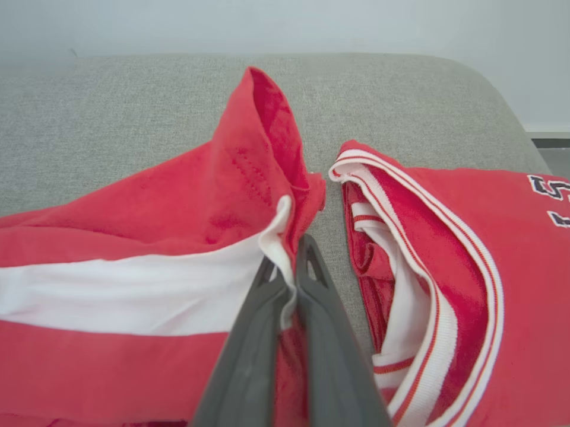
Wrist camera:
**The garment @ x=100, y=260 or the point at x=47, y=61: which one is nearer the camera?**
garment @ x=100, y=260

